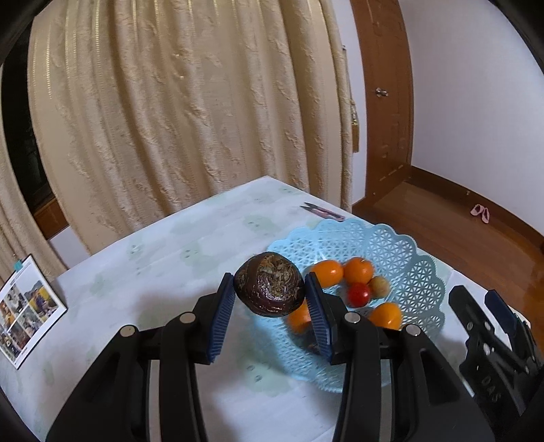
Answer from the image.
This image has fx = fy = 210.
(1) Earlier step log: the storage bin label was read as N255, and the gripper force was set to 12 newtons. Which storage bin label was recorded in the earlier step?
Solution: The storage bin label was recorded as N255.
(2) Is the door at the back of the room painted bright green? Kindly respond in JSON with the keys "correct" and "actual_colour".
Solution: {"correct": false, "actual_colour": "brown"}
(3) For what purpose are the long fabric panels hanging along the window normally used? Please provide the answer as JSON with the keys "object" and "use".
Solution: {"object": "curtains", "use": "covering a window to block light and provide privacy"}
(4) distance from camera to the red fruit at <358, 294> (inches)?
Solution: In this image, the depth of the red fruit at <358, 294> is roughly 8.0 in.
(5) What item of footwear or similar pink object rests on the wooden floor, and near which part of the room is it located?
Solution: A pink pair of shoes, near the wall
